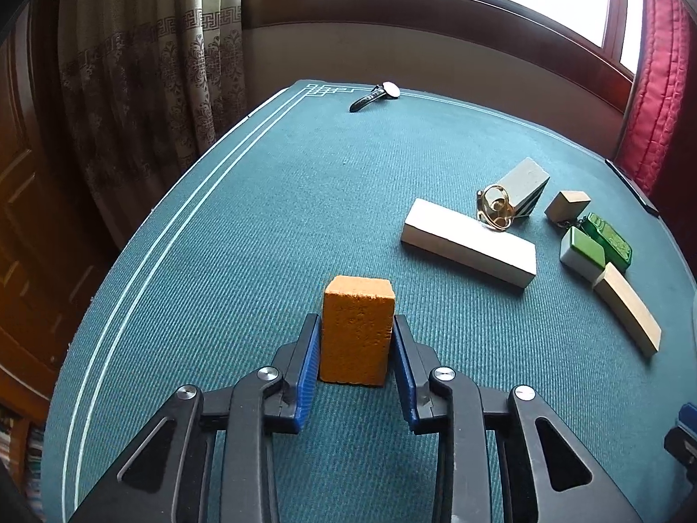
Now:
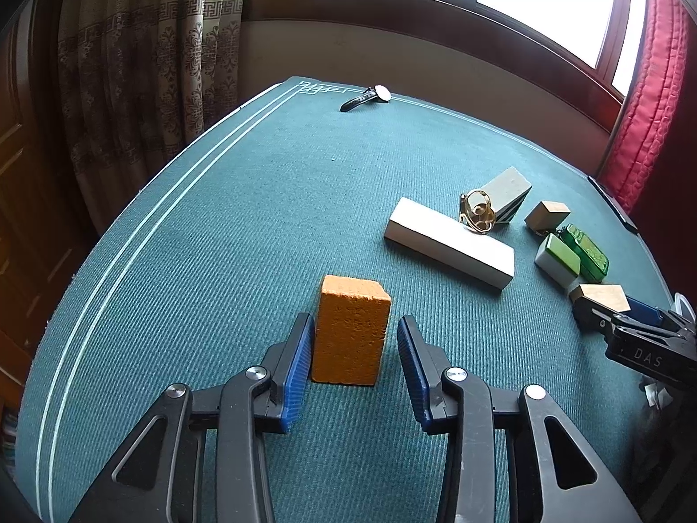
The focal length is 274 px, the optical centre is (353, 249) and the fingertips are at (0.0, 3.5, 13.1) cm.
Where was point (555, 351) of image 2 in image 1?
[580, 349]
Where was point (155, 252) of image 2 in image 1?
[170, 271]
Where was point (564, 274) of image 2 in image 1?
[589, 268]
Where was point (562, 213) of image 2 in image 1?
[582, 202]
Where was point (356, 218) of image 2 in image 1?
[370, 223]
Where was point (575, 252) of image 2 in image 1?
[597, 242]
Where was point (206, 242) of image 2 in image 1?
[220, 258]
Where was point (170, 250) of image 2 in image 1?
[185, 268]
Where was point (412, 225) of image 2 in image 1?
[428, 227]
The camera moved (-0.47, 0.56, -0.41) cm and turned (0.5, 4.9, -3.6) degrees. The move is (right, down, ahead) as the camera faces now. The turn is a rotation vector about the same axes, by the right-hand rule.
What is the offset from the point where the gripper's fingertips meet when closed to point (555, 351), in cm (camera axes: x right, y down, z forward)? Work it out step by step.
Same point in image 1: (580, 349)
Lens distortion: too large to triangulate
Depth ~ 13.6 cm
Right of the camera ~ 13.4 cm
Down from the camera ~ 6.7 cm
Offset = (right, down, depth) - fingertips = (13.4, 6.7, 13.6) - (0.0, 3.5, 13.1) = (13.4, 3.2, 0.5) cm
Between the fingers? no
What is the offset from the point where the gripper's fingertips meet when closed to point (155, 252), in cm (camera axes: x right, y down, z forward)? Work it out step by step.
Same point in image 1: (170, 271)
Lens distortion: too large to triangulate
Depth ~ 13.8 cm
Right of the camera ~ -12.4 cm
Down from the camera ~ 0.2 cm
Offset = (right, down, depth) - fingertips = (-12.4, 0.2, 13.8) - (0.0, 3.5, 13.1) = (-12.4, -3.3, 0.7) cm
Between the fingers? no
